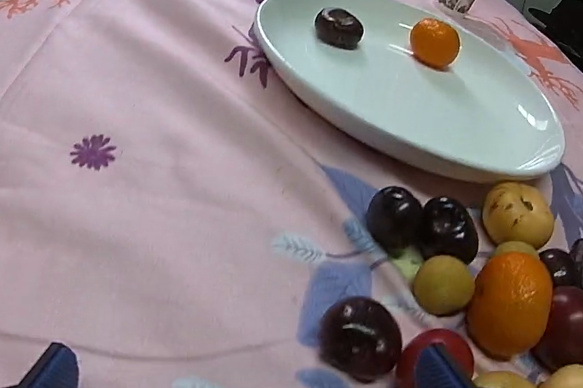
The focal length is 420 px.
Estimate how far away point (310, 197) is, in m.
0.204
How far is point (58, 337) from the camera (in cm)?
14.3
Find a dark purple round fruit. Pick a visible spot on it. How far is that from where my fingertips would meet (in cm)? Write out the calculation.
Where the fingertips would meet: at (243, 335), depth ≈ 13.1 cm
Dark purple round fruit: at (359, 333), depth ≈ 14.2 cm
Ahead = object depth - fingertip depth = 14.2 - 13.1 = 1.1 cm
Right of the fingertips ≈ 4.2 cm
Down from the fingertips ≈ 0.3 cm
Straight-line distance = √(ahead² + right² + down²) = √(1.1² + 4.2² + 0.3²) = 4.4 cm
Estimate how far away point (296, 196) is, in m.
0.205
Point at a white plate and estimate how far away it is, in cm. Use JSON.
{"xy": [476, 119], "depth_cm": 28.2}
